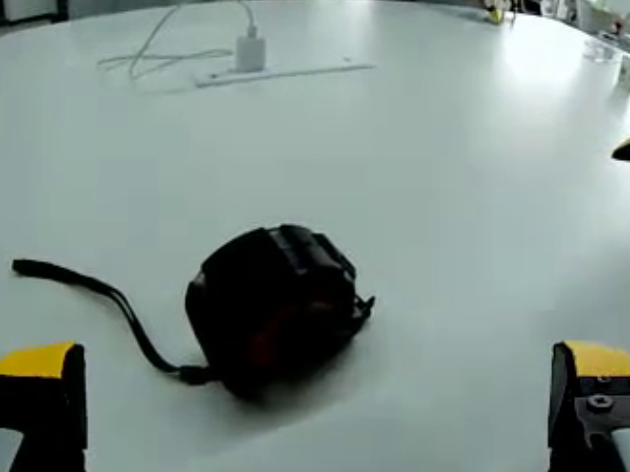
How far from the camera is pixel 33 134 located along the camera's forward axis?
39.1cm

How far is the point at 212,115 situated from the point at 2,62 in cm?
55.8

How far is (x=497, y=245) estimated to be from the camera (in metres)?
0.32

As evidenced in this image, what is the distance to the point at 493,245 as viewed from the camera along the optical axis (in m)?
0.32

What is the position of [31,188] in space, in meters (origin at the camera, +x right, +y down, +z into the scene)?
(-0.278, -0.033, 0.323)

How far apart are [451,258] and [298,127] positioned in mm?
237

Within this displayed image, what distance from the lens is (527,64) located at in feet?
2.56

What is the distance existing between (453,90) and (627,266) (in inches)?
15.61

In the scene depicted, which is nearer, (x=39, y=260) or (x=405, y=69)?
(x=39, y=260)

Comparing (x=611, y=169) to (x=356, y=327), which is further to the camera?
(x=611, y=169)

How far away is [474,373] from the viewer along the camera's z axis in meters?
0.23

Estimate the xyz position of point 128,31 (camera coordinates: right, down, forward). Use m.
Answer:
(-0.409, -0.417, 0.715)

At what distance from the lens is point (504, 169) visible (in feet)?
1.36

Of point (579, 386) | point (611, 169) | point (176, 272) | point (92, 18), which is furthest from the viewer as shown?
point (92, 18)

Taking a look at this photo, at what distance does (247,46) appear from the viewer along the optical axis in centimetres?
52.8

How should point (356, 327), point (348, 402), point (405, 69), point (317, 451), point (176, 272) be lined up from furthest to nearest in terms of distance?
1. point (405, 69)
2. point (176, 272)
3. point (356, 327)
4. point (348, 402)
5. point (317, 451)

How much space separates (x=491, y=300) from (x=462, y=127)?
29.0cm

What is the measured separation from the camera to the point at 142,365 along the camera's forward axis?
221mm

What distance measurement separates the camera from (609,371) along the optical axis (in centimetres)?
8.1

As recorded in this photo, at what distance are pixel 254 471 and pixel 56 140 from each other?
0.40 m

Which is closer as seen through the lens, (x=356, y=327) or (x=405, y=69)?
(x=356, y=327)

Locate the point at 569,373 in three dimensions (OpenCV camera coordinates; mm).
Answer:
(66, 40, 88)

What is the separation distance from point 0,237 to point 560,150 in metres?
0.65
